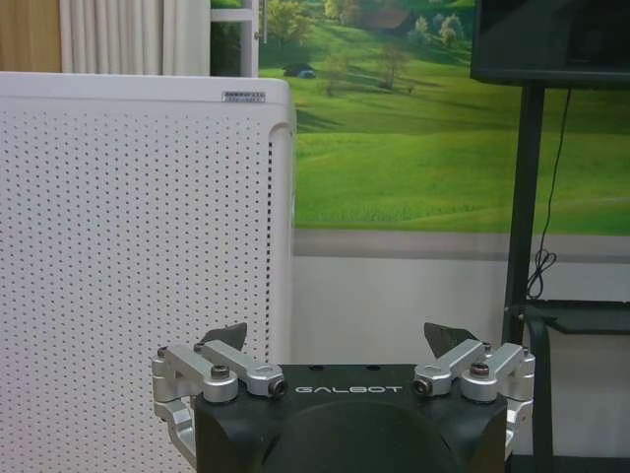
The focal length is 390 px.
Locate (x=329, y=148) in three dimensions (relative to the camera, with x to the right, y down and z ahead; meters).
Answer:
(0.040, -0.277, 1.162)

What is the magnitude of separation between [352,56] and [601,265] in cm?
98.5

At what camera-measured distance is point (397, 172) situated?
1.164 meters

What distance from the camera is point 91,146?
647 mm

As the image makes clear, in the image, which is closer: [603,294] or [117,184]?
[117,184]

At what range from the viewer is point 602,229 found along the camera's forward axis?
3.818ft

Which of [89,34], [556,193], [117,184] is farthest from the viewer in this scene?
[556,193]

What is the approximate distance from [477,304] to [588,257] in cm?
36.1

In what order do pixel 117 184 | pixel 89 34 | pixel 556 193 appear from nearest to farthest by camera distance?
1. pixel 117 184
2. pixel 89 34
3. pixel 556 193

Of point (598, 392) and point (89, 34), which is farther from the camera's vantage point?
point (598, 392)

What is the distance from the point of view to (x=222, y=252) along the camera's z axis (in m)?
0.664

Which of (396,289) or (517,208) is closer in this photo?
(517,208)

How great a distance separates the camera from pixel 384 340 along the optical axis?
48.06 inches

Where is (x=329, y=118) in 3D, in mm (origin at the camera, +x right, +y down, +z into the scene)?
(39, -363, 1152)

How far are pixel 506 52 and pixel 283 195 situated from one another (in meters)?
0.625

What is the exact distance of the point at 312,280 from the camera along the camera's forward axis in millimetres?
1206

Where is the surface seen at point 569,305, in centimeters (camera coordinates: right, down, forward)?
(72.0, 18.5, 109.2)

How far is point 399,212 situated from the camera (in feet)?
3.860

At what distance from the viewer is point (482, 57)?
867mm

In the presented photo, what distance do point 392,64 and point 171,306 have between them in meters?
0.913

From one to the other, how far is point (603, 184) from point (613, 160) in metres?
0.076

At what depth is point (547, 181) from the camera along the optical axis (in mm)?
1154

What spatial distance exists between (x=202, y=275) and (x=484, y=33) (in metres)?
0.798
